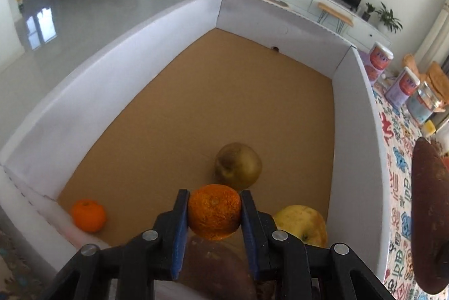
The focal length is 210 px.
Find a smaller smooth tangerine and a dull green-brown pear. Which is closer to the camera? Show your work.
Smaller smooth tangerine: at (88, 215), depth ≈ 15.0 cm
Dull green-brown pear: at (238, 167), depth ≈ 18.2 cm
Depths: 15.0 < 18.2
Answer: smaller smooth tangerine
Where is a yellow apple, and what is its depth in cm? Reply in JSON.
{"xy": [300, 224], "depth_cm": 15.2}
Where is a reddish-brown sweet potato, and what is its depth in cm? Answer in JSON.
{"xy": [222, 276], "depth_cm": 13.5}
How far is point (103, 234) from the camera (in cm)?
16.3
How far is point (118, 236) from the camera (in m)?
0.166
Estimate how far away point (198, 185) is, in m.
0.210
